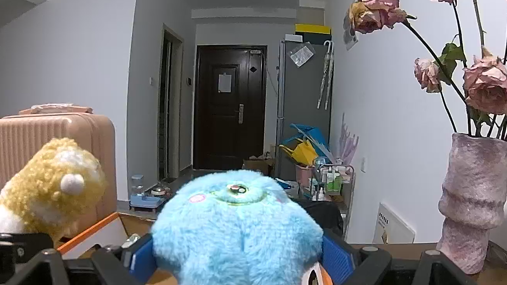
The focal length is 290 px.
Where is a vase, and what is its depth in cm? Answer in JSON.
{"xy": [474, 203], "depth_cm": 35.2}
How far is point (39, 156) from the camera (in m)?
0.15
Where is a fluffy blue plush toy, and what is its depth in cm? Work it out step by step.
Position in the image: (237, 230)
Endpoints: (152, 237), (321, 244)
Size in the image = sqrt((321 - 152)^2 + (244 - 237)^2) = 169 px
Actual size: about 7.6 cm
Distance = focal length * actual size / size in the image = 290 * 7.6 / 169 = 13.0 cm
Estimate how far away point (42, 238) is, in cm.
14.8
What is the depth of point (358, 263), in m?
0.09
